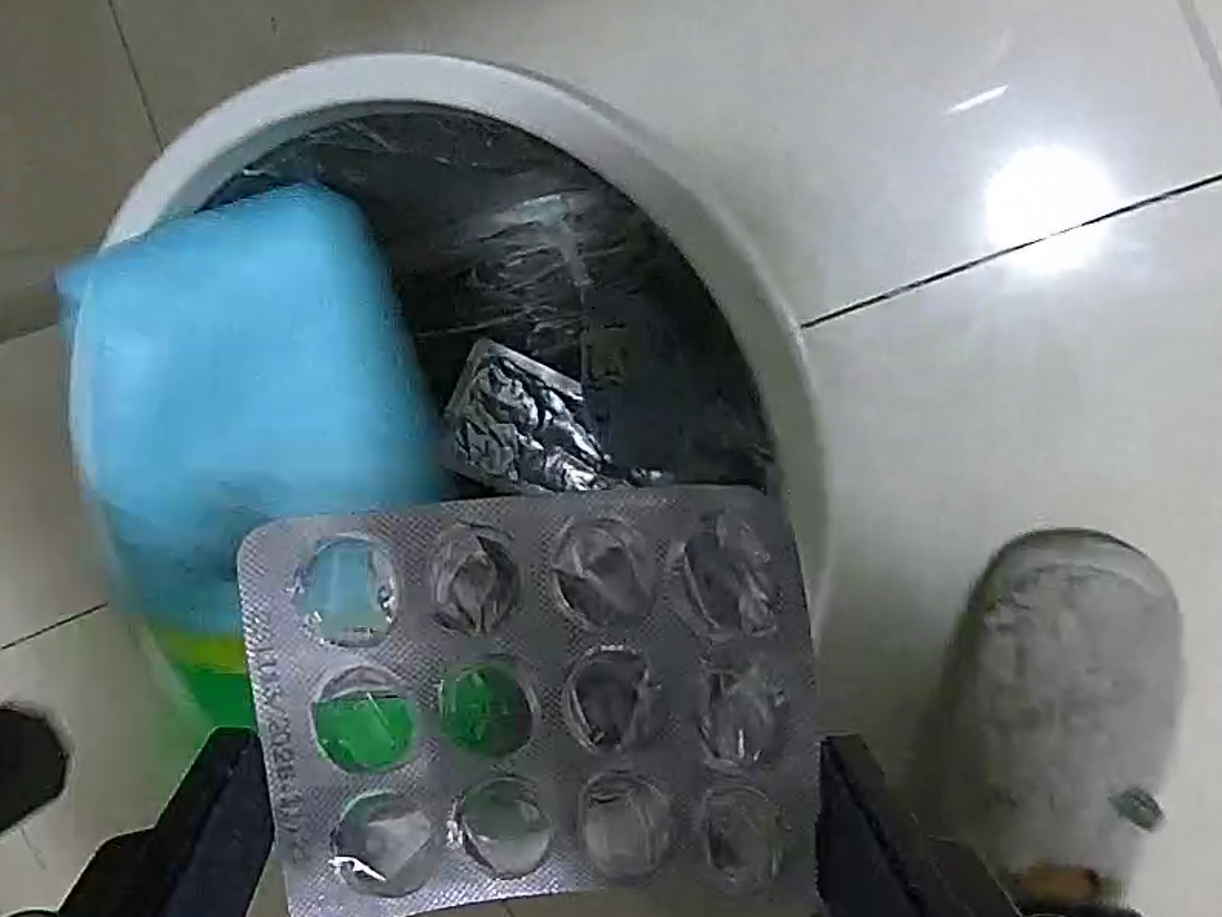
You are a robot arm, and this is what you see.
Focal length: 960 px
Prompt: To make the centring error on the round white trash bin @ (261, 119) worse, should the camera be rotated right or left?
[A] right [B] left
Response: [A]

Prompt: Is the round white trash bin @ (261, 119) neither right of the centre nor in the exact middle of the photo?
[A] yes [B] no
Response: [A]

